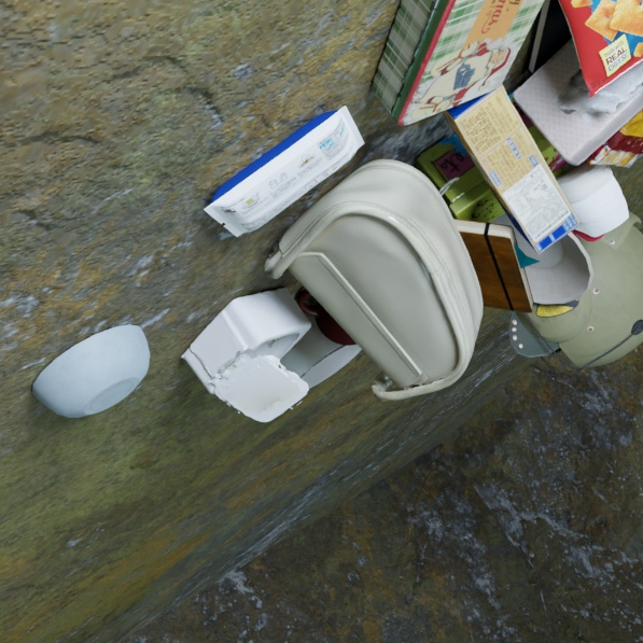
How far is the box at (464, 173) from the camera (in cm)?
105.0
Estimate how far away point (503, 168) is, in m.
0.904
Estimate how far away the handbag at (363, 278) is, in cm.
95.1
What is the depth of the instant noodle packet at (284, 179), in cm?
79.7
